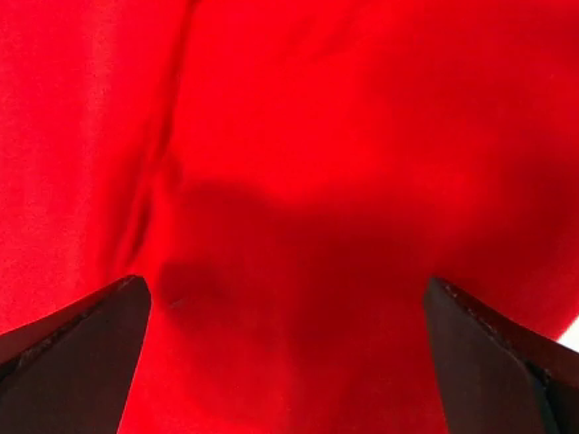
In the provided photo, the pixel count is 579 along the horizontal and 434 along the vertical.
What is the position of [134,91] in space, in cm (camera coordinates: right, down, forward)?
(-4.2, -3.4, 14.3)

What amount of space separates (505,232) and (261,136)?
0.068 m

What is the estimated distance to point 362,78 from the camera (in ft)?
0.428

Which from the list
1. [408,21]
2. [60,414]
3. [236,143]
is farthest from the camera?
[236,143]

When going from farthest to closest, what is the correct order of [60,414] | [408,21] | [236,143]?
[236,143] → [408,21] → [60,414]

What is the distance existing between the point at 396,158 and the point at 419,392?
68mm

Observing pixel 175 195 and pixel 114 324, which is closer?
pixel 114 324

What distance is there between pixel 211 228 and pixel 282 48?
2.15 inches

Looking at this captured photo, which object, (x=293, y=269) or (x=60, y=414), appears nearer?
(x=60, y=414)

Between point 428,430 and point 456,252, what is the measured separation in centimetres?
5.6

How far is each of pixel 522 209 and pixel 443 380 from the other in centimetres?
4.8

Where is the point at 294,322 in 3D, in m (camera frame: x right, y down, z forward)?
(0.002, 0.032, 0.155)

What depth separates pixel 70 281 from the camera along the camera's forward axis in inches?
6.74

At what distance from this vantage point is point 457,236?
0.134 meters

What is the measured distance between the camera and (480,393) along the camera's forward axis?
0.334 ft

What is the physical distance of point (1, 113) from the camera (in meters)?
0.161

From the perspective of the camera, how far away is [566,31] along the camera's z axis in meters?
0.115

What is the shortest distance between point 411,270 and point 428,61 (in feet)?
0.178

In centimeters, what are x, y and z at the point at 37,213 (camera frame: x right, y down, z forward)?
(-8.0, -0.1, 16.8)

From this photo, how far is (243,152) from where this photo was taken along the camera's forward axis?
0.143 meters

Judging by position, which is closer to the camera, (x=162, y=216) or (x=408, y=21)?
(x=408, y=21)

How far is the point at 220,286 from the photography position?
0.521ft

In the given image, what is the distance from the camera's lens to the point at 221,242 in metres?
0.154
